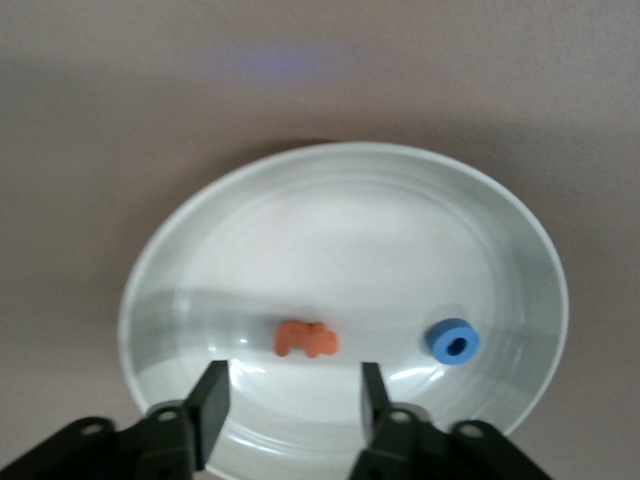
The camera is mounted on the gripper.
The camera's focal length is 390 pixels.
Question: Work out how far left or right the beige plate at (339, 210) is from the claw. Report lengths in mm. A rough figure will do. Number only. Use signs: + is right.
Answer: +18

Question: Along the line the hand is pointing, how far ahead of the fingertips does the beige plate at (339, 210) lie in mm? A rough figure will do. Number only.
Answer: 9

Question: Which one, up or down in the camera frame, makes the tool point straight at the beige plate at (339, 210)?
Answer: up

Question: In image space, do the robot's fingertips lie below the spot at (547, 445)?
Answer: no

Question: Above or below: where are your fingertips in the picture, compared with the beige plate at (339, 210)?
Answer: below

